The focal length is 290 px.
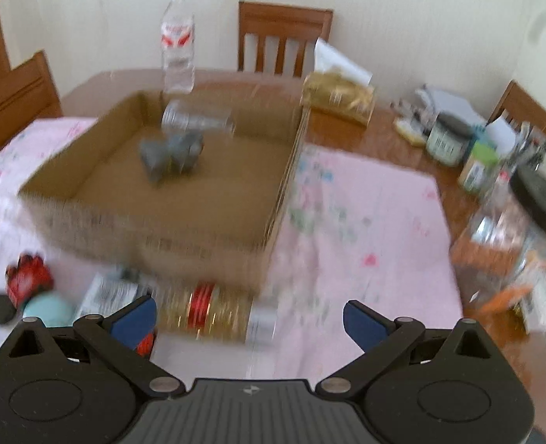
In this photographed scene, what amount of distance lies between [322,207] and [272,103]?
0.494ft

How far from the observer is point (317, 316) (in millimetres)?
239

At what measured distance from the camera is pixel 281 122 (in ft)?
1.224

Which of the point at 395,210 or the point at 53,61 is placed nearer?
the point at 395,210

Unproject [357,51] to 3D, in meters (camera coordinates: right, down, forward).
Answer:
(0.379, -0.740, 1.069)

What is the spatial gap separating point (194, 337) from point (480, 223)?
1.046 feet

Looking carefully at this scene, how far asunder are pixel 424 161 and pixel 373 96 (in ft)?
0.468

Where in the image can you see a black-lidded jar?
(511, 239)

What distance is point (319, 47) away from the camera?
448mm

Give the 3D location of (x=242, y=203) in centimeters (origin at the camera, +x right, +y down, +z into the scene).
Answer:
(-3.2, -2.0, 30.4)

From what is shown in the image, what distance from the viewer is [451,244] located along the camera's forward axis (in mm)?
314

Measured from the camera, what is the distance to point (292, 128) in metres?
0.375

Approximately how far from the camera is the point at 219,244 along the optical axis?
0.606 feet

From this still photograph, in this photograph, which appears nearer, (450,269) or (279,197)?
(279,197)

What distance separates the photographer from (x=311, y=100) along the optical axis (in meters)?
0.499

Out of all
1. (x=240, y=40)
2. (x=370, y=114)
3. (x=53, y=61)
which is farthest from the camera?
(x=53, y=61)

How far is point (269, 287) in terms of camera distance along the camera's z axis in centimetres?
25.4

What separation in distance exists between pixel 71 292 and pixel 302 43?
1.196 m
